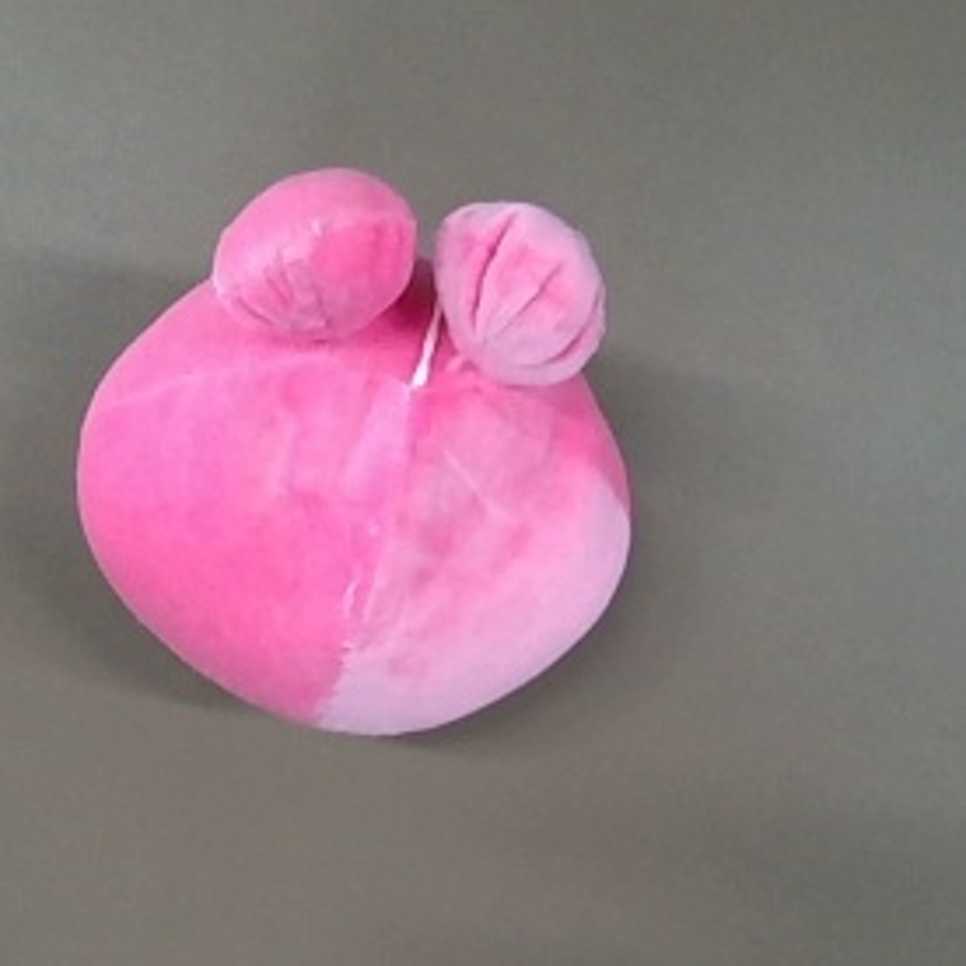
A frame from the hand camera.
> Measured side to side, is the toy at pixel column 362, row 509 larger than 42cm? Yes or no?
No
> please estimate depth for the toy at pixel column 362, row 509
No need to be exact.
0.40m
